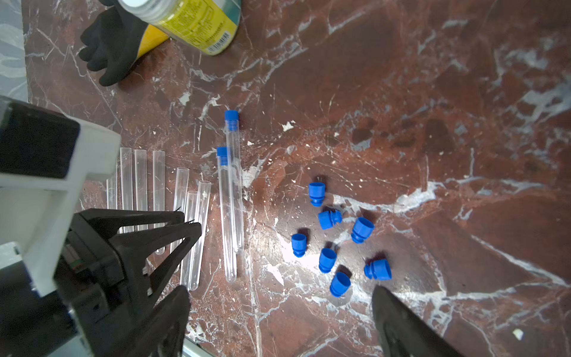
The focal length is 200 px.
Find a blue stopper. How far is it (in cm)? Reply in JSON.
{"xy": [363, 227], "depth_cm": 17.7}
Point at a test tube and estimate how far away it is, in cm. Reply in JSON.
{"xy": [205, 185], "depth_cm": 27.0}
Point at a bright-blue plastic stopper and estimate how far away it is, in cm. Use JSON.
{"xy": [377, 269], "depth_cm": 17.6}
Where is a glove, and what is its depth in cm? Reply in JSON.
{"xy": [117, 39], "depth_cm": 29.3}
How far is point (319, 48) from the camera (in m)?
0.193
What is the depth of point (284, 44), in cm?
20.8
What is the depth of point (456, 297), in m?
0.165
